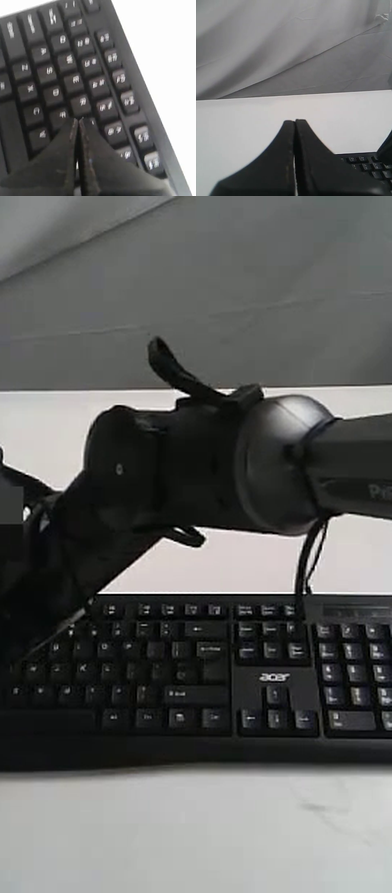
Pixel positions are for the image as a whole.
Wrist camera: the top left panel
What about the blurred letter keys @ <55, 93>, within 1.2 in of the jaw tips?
Nope
